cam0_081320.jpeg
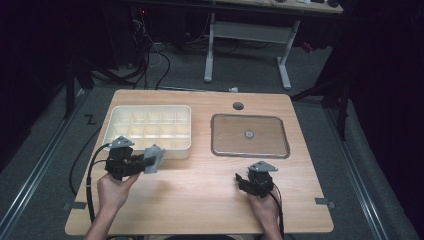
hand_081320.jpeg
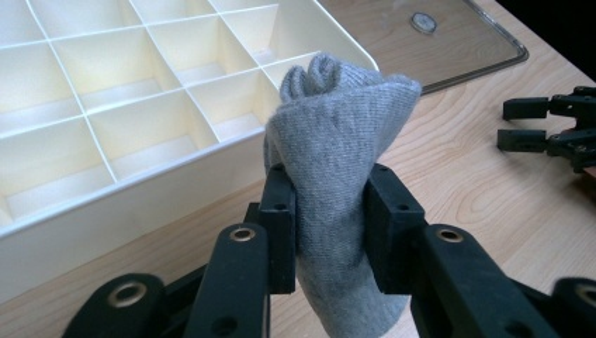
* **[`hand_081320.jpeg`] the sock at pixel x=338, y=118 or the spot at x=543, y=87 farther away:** the spot at x=543, y=87
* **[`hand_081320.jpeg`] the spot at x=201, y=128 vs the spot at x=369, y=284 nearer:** the spot at x=369, y=284
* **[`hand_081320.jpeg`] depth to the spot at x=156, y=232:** 19.2 centimeters
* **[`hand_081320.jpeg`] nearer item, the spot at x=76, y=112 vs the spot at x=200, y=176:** the spot at x=200, y=176
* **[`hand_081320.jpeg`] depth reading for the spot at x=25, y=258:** 12.8 centimeters
